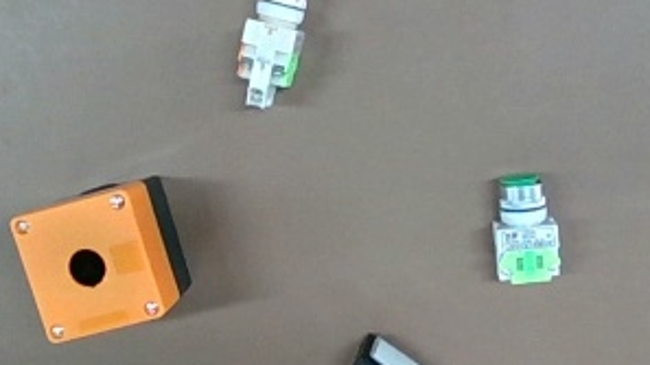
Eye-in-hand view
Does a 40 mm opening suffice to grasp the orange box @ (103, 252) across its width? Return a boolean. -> False
